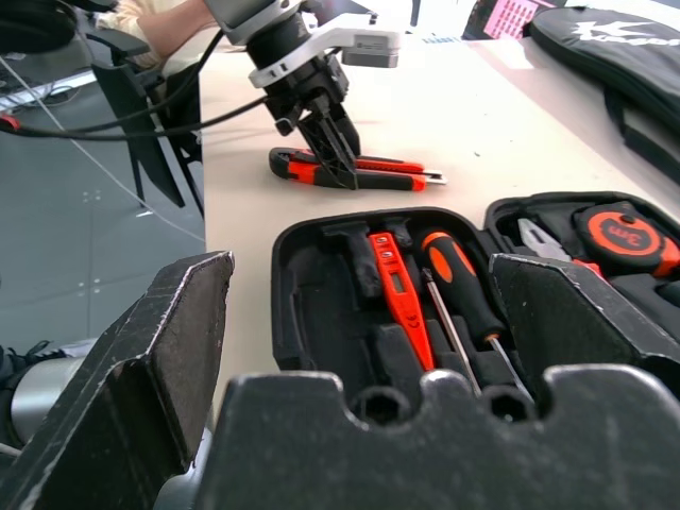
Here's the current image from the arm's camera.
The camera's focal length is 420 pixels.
What's the distance from my viewpoint to the spot at pixel 344,457?
4.2 cm.
I'm trying to figure out if the spot at pixel 613,351 or the slim orange tester at 398,292 is closer to the camera. Which?
The spot at pixel 613,351.
How far is the spot at pixel 187,285 from where the picture was taken?
7.3 cm.
Which of the spot at pixel 426,46 and the spot at pixel 395,239 is at the front, depth-wise?
The spot at pixel 395,239.
Estimate, in the real 3D scene, the distance from the spot at pixel 187,285 to the slim orange tester at 398,292.
19.6 cm.
the spot at pixel 507,245 vs the spot at pixel 424,326, which is further away
The spot at pixel 507,245.
